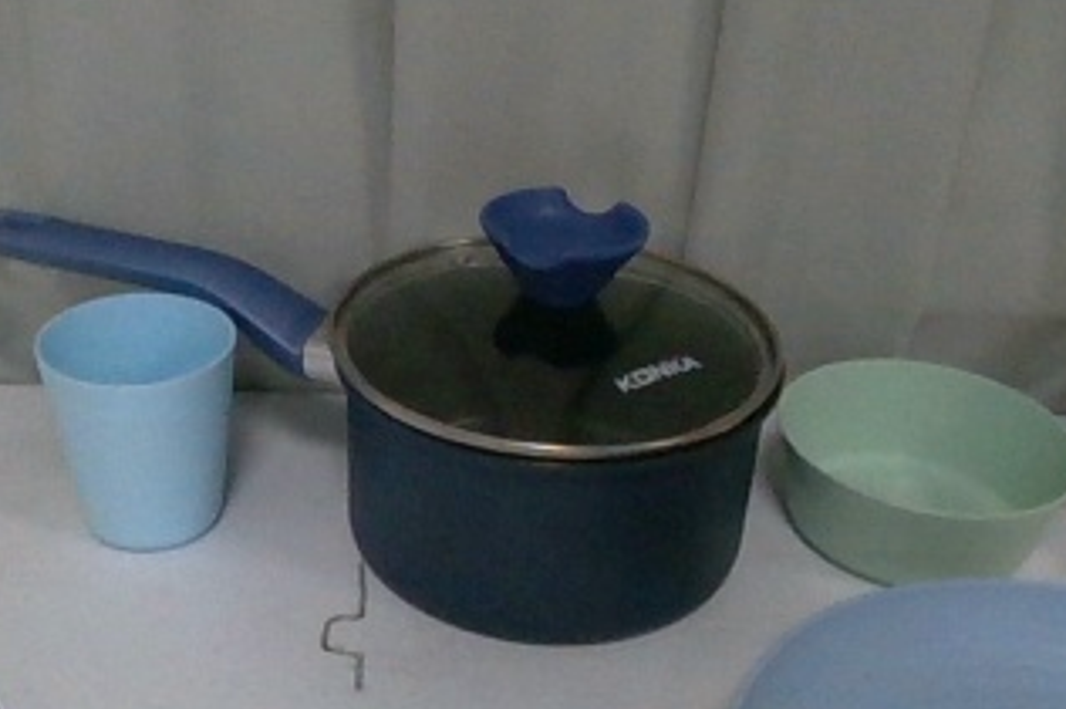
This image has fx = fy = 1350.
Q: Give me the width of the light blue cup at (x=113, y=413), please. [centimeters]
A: 6.4 cm
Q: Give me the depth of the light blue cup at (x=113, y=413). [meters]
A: 0.498 m
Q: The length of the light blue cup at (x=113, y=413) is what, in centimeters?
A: 10.3 cm
